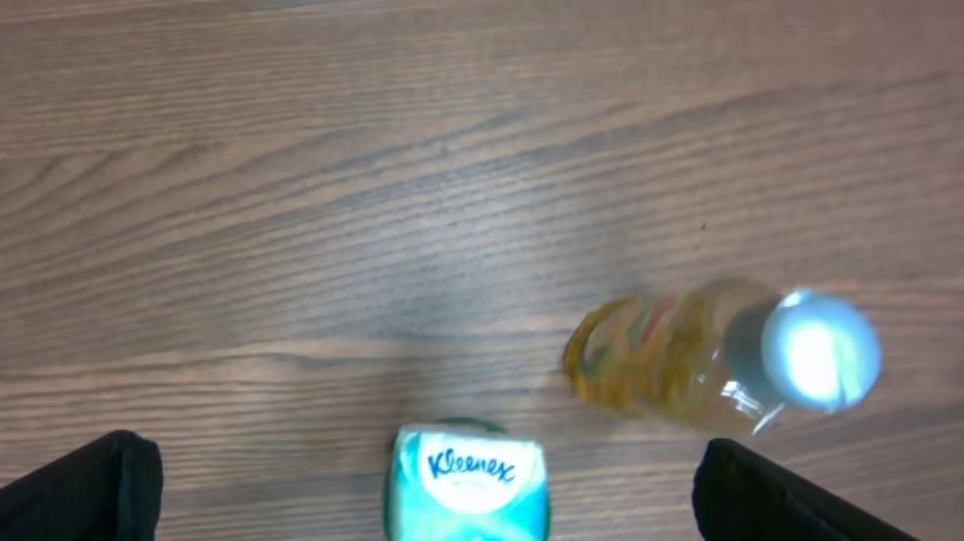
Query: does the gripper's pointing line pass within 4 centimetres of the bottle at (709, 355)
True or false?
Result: false
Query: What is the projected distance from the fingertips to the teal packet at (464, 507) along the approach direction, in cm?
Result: 6.1
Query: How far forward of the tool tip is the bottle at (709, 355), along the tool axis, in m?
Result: 0.070
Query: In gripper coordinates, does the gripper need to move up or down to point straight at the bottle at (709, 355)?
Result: down
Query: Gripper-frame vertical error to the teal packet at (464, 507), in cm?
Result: down by 8.1
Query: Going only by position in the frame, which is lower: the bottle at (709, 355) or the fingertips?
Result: the fingertips
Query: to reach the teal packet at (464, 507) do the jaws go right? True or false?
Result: true
